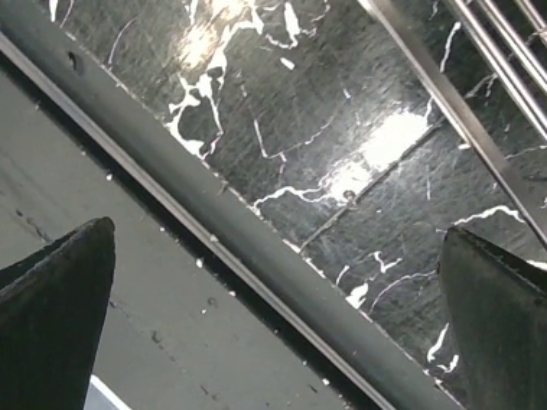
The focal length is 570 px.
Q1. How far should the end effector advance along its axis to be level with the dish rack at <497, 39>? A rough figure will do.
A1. 3 in from the fingertips.

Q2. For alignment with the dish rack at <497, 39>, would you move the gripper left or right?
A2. Easy: right.

